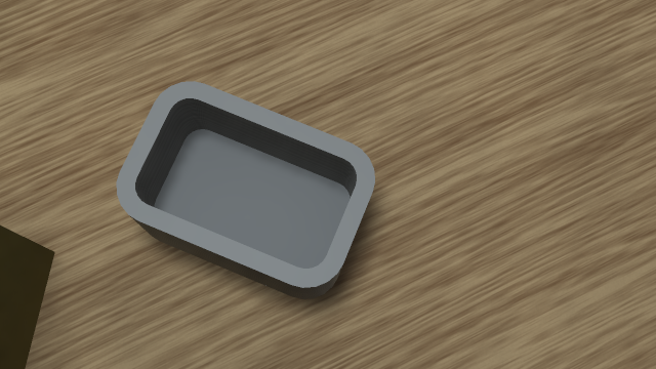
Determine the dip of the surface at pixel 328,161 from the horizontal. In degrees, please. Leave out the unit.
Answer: 90
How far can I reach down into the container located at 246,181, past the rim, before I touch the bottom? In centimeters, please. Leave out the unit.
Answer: 3.3
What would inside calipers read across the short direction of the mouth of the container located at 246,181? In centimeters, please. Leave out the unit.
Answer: 3.8
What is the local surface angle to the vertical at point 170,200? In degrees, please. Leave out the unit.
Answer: 90
